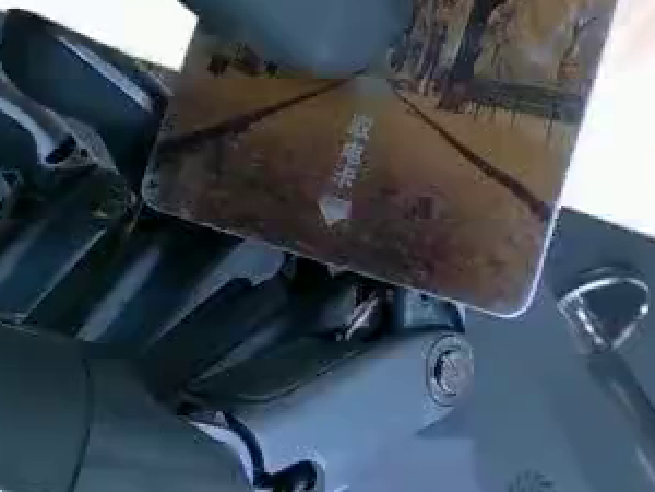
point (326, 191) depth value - 4.9 inches
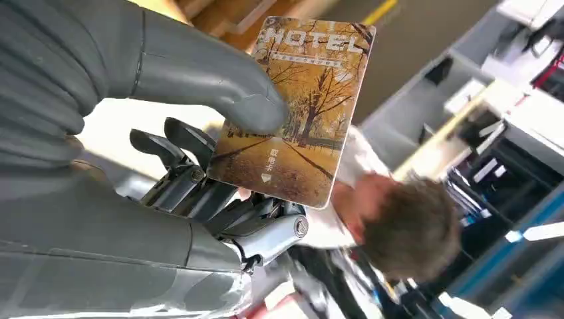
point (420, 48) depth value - 15.1 inches
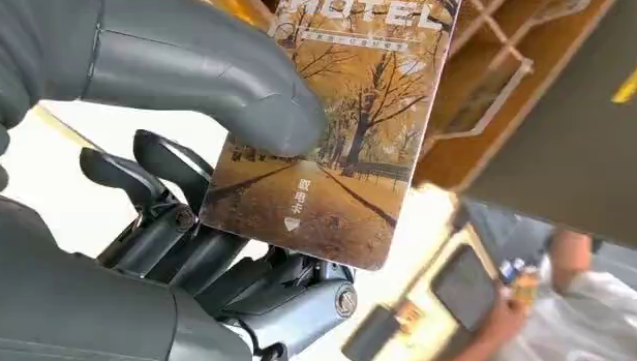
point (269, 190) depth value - 5.1 inches
